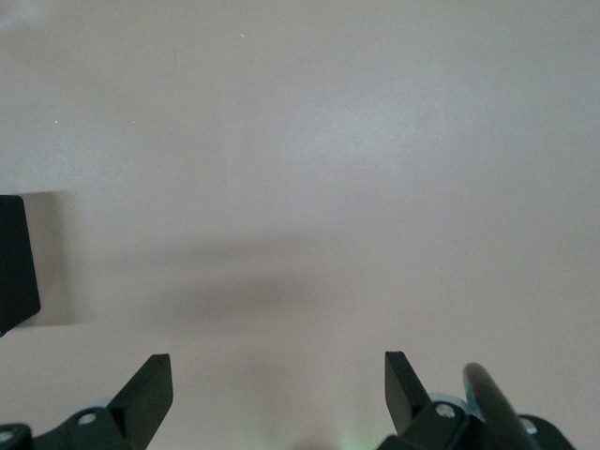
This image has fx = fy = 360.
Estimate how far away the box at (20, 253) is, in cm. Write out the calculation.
Actual size ≈ 22.1 cm
Endpoints: (20, 197), (20, 323)
Size in the image = 323 - 197 = 126 px
Distance from the camera = focal length × actual size / size in the image = 360 × 22.1 / 126 = 63.1 cm
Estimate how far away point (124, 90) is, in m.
0.622
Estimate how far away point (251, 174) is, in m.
0.635
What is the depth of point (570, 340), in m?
0.659
